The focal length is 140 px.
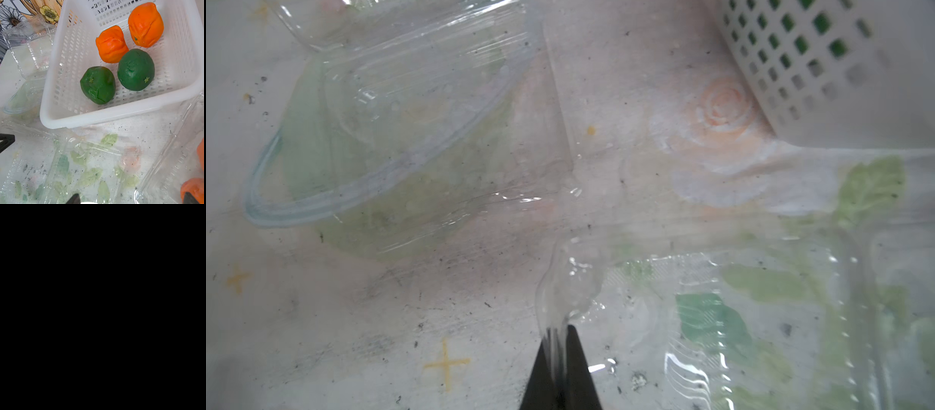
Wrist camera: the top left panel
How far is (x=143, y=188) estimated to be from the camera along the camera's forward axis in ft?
0.72

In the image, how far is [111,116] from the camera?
0.19 m

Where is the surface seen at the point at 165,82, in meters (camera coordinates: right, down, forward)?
(0.128, -0.036, 0.273)

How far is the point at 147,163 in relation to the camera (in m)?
0.23

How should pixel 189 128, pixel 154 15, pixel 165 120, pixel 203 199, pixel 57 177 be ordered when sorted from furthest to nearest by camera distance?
pixel 57 177
pixel 154 15
pixel 165 120
pixel 189 128
pixel 203 199

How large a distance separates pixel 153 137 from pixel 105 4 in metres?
0.35

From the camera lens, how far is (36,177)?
1.161 feet

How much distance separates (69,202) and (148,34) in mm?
298

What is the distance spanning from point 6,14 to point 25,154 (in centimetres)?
51.1

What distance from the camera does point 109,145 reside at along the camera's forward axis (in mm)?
287

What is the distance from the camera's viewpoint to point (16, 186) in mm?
378

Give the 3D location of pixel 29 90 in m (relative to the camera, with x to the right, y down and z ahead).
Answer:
(-0.224, -0.031, 0.527)

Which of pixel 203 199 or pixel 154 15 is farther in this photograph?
pixel 154 15

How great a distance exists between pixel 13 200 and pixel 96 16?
481 mm

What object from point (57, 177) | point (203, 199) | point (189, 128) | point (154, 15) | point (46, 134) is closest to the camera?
point (203, 199)

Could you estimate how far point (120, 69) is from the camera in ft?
0.87

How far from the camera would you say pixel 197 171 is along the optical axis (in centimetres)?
18.6

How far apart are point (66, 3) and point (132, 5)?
0.540ft

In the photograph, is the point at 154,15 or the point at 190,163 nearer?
the point at 190,163

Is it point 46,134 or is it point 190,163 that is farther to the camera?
point 46,134

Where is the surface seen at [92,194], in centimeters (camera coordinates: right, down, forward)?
(-1.7, 16.4, 26.4)

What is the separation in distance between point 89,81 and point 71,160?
0.543 feet

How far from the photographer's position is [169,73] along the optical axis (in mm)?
277
